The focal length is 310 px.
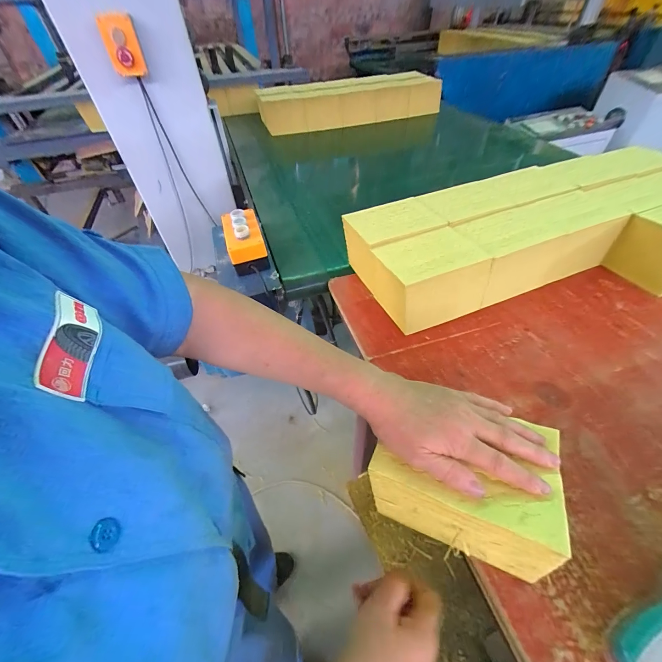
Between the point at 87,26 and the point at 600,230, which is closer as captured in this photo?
the point at 600,230

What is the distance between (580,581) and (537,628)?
6.7cm

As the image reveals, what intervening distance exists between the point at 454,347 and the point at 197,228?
96.7 centimetres

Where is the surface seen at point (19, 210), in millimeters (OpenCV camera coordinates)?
(-210, -82, 209)

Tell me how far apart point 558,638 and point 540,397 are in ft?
0.881

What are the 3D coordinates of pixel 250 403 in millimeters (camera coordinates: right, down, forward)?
(-365, 328, 1403)

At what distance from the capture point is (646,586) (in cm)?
30.3

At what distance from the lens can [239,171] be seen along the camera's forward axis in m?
1.048

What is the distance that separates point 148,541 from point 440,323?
49.3 cm

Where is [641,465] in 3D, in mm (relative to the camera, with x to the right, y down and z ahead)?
(383, 166, 382)

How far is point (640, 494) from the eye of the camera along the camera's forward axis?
36.1 centimetres

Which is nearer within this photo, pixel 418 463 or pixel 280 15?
pixel 418 463

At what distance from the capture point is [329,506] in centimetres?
112.5

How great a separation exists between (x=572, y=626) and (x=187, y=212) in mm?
1246

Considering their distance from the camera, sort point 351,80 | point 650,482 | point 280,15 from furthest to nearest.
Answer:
point 351,80
point 280,15
point 650,482

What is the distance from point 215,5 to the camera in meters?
1.716

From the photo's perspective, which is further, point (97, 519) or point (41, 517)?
point (97, 519)

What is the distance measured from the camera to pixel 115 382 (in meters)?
0.205

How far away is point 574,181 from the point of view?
67.3 centimetres

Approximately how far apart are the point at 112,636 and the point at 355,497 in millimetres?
793

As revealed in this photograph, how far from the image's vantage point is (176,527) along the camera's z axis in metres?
0.207

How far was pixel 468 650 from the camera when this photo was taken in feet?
2.115

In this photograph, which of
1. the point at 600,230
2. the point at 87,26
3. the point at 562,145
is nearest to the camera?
the point at 600,230
